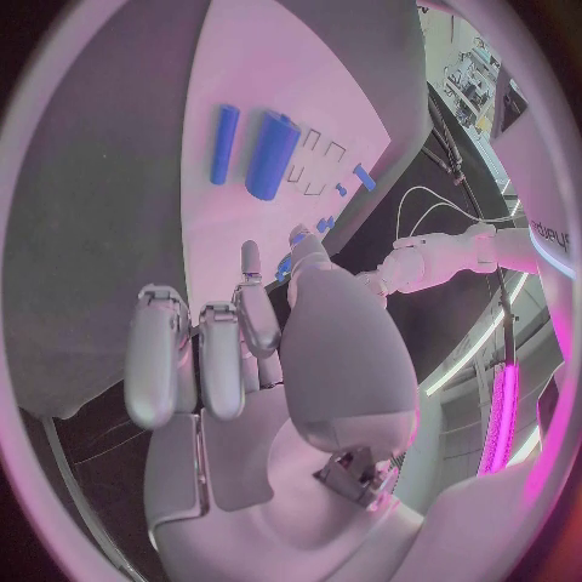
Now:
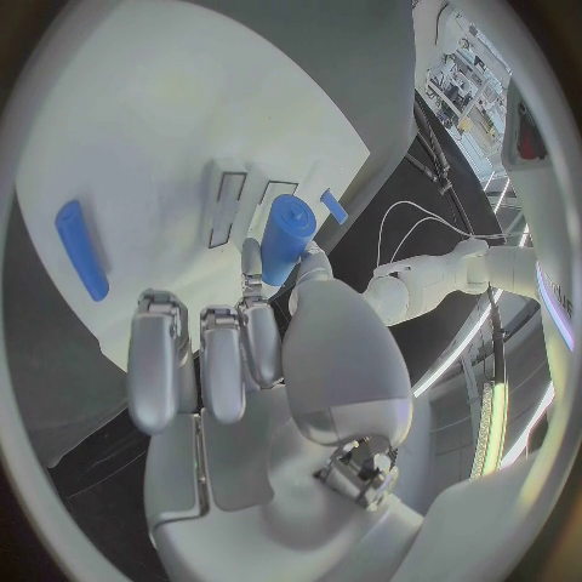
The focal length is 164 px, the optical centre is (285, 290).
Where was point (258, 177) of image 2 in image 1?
[326, 137]
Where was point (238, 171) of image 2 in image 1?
[317, 129]
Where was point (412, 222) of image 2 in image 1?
[428, 206]
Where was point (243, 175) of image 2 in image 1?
[319, 132]
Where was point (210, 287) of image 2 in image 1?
[270, 224]
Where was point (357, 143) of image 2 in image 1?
[380, 129]
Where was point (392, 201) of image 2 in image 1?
[409, 186]
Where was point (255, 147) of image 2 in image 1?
[323, 119]
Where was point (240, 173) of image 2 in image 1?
[318, 131]
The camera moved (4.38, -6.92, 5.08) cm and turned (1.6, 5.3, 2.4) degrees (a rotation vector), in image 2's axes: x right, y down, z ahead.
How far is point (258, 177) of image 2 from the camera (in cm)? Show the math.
Match in image 1: (326, 137)
Lens distortion: too large to triangulate
Estimated depth ≈ 10.1 cm
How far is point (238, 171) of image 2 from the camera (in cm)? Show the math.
Match in image 1: (317, 129)
Lens distortion: too large to triangulate
Estimated depth ≈ 8.9 cm
